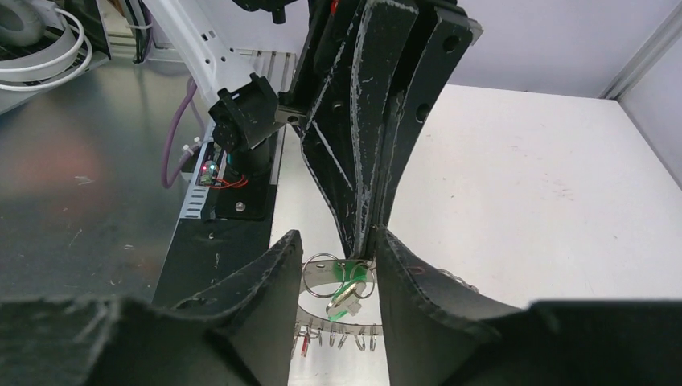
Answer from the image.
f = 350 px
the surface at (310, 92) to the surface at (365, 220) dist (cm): 8.0
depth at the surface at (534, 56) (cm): 70.9
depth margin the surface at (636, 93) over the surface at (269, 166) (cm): 18.2
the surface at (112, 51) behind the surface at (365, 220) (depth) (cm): 47.8
